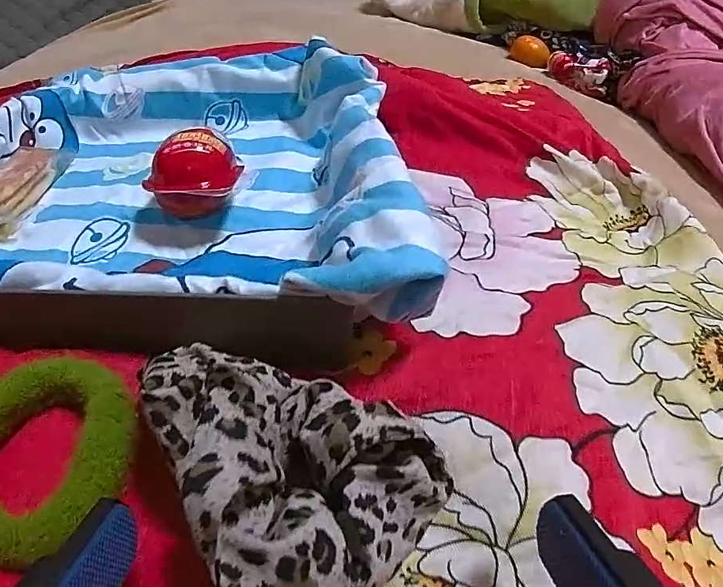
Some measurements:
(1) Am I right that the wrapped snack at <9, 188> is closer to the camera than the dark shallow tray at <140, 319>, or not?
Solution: No.
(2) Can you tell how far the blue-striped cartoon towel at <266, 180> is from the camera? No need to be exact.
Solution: 287 mm.
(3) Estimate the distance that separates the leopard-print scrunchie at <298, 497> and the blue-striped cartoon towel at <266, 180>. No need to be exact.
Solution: 220 mm.
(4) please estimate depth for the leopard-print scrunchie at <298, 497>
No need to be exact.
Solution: 104 mm.
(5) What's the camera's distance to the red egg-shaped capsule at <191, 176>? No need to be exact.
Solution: 229 mm.
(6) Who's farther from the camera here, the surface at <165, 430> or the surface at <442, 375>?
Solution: The surface at <442, 375>.
